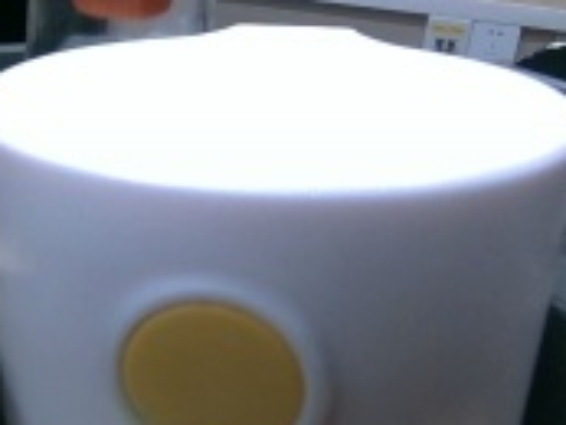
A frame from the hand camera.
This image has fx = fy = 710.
Q1. What's the camera's distance to the spot at (x=80, y=384)?
A: 60.3 cm
B: 6.3 cm
C: 13.4 cm
D: 28.4 cm
A1. B: 6.3 cm

Q2. Checking: how far is the spot at (x=148, y=109) from my camera right now?
A: 11.2 cm
B: 4.0 cm
C: 6.7 cm
D: 18.6 cm
A2. C: 6.7 cm

Q3. The spot at (x=247, y=102) closer than 3 cm to the lens?
A: Yes
B: No
A3. B: No

